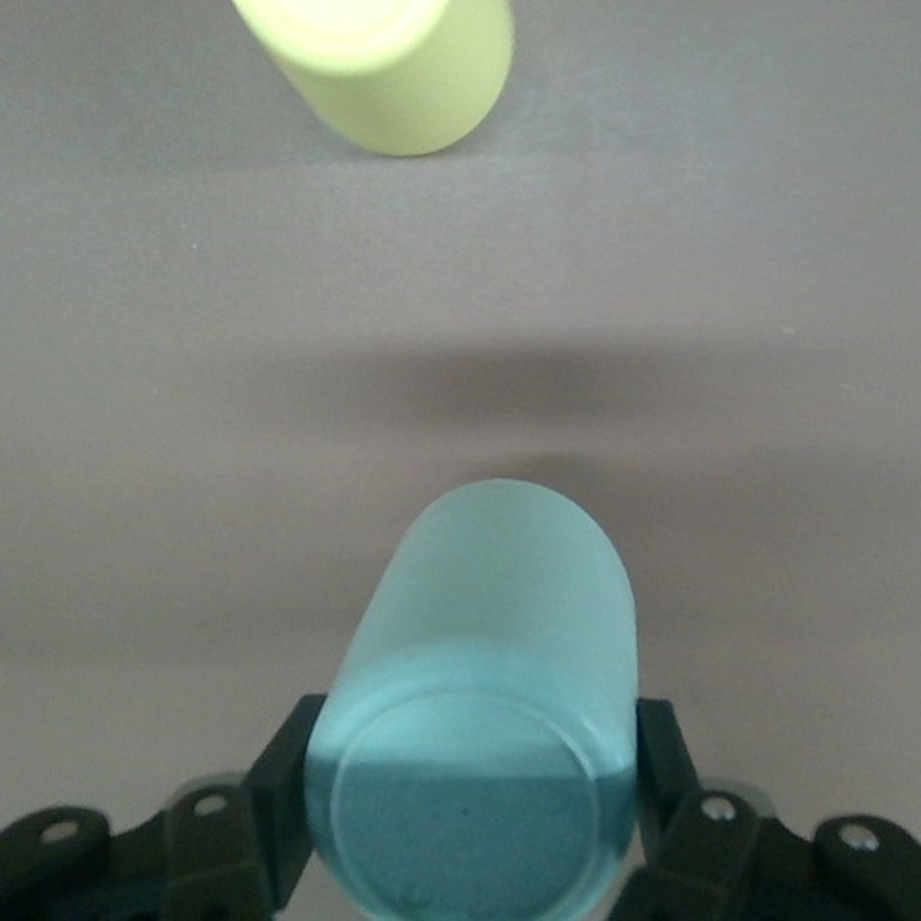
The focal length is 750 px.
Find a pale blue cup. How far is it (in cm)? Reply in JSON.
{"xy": [472, 743], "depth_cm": 11.6}
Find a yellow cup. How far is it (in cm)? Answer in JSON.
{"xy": [401, 75], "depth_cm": 18.7}
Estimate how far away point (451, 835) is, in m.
0.12
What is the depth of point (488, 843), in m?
0.12
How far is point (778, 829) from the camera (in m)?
0.12
